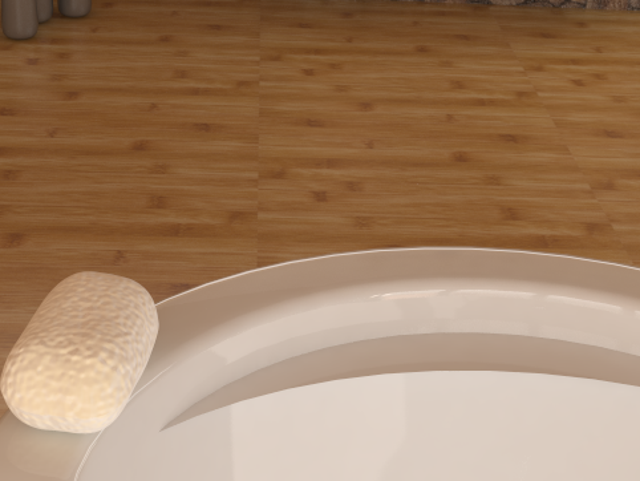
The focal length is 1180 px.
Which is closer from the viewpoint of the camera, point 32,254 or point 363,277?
point 363,277

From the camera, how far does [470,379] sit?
1.19 metres

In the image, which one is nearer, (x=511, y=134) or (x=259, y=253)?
(x=259, y=253)

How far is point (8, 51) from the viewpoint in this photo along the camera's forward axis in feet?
11.7

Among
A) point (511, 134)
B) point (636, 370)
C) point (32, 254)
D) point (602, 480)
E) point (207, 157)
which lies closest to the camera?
point (636, 370)

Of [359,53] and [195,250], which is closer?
[195,250]

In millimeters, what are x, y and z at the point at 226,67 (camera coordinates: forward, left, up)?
(3557, 286, 528)

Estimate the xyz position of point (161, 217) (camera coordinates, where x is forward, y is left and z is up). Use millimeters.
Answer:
(2692, 362, 54)

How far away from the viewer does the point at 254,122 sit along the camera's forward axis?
3.20m

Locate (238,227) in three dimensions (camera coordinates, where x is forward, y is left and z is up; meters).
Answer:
(2.67, 0.18, 0.03)

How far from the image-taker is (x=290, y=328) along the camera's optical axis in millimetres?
1106

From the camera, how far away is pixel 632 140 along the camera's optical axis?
10.6ft

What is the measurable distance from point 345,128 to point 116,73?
0.75 meters

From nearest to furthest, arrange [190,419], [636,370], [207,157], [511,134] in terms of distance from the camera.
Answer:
1. [190,419]
2. [636,370]
3. [207,157]
4. [511,134]

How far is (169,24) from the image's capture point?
3.88m

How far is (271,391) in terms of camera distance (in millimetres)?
1073

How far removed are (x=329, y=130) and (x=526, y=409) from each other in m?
2.04

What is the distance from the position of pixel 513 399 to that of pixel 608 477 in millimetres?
124

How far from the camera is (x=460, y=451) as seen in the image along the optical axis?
1.22 meters

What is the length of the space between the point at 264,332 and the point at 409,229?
5.40ft

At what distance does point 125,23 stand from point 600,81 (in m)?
1.55

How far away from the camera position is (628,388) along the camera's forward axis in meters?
1.17

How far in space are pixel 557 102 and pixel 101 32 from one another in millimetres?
1465
